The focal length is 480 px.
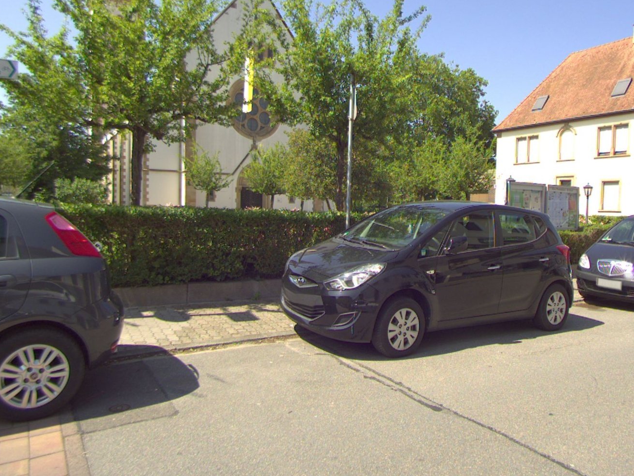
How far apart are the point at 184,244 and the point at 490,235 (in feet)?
13.3

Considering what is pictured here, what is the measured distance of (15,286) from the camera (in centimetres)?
321

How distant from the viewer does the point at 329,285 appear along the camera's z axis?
4869 millimetres

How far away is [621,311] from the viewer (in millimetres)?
7280

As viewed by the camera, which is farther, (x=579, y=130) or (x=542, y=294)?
(x=579, y=130)

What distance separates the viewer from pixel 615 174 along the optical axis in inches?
1163

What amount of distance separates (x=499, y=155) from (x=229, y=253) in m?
34.7

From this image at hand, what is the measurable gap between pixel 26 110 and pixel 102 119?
1.00 metres

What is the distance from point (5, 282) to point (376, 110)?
6.60 m

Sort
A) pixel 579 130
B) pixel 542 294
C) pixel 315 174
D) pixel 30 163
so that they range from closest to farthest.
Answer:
pixel 542 294, pixel 315 174, pixel 579 130, pixel 30 163

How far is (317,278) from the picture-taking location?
4.96m

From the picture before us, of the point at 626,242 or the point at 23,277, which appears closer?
the point at 23,277

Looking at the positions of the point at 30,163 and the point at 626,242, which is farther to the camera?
the point at 30,163

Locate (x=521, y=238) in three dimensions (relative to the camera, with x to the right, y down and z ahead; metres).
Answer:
(2.58, 0.01, 5.89)

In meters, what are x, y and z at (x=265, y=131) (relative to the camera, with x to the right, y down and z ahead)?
(-4.30, -8.58, 39.71)

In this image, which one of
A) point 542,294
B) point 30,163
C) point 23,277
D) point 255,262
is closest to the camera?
point 23,277

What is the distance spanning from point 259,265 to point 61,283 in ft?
13.1

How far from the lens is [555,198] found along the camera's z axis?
37.7 ft

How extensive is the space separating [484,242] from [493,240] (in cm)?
24

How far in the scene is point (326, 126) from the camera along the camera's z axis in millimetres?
9049

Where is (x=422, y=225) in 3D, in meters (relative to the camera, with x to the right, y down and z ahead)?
(1.53, -0.18, 6.84)

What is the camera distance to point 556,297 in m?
6.22

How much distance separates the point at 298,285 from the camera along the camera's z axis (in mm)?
5257
